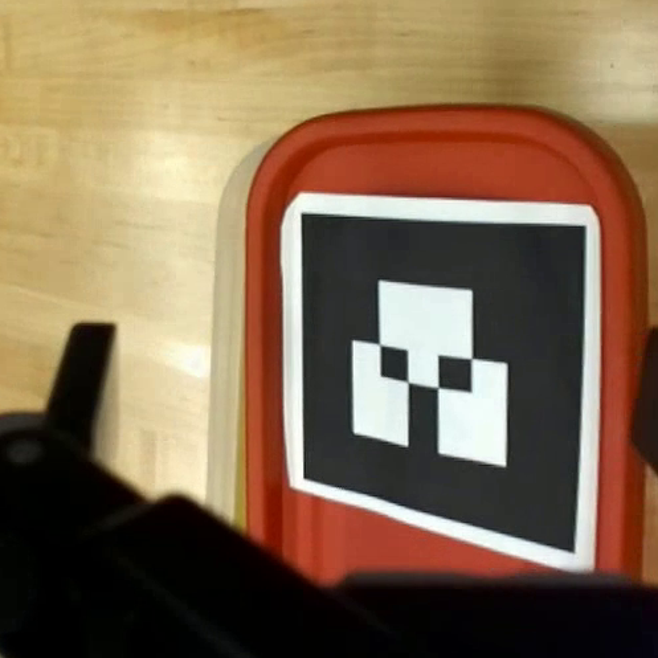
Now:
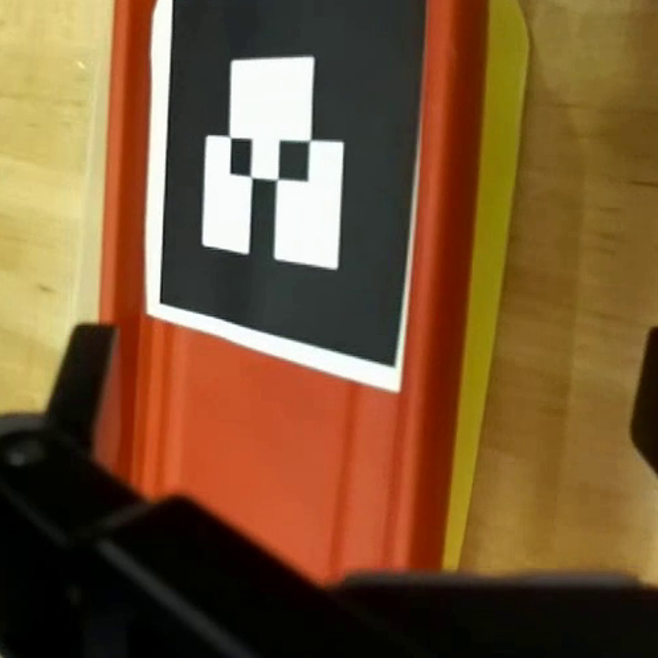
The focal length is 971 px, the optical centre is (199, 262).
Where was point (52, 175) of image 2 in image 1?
[98, 312]
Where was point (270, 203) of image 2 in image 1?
[431, 406]
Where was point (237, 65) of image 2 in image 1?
[386, 286]
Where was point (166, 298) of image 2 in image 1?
[311, 475]
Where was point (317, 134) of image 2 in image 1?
[478, 354]
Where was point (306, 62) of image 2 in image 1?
[464, 294]
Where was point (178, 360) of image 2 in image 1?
[329, 530]
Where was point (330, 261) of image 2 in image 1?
[498, 460]
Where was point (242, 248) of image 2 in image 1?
[400, 440]
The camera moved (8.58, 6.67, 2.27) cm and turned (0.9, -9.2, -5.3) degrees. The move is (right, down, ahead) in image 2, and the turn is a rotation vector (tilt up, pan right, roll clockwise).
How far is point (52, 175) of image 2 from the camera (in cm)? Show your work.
In image 1: (98, 312)
Lens distortion: small
Corrected for the turn = (98, 312) rotated by (-0.9, 9.2, 5.3) degrees = (249, 325)
Parallax in x = 249 - 52 = 197 px
Pixels from centre = 249 - 199 = 50 px
Depth = (focal length * move right - pixels from centre * move ahead) / parallax = (971 * 8.58 - 50 * 2.27) / 197 = (8331.18 - 113.5) / 197 = 8217.68 / 197 = 41.7 cm
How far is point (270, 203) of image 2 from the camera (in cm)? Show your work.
In image 1: (431, 406)
Lens distortion: small
Corrected for the turn = (431, 406) rotated by (-0.9, 9.2, 5.3) degrees = (588, 459)
Parallax in x = 588 - 270 = 318 px
Pixels from centre = 588 - 199 = 389 px
Depth = (focal length * move right - pixels from centre * move ahead) / parallax = (971 * 8.58 - 389 * 2.27) / 318 = (8331.18 - 883.03) / 318 = 7448.15 / 318 = 23.4 cm
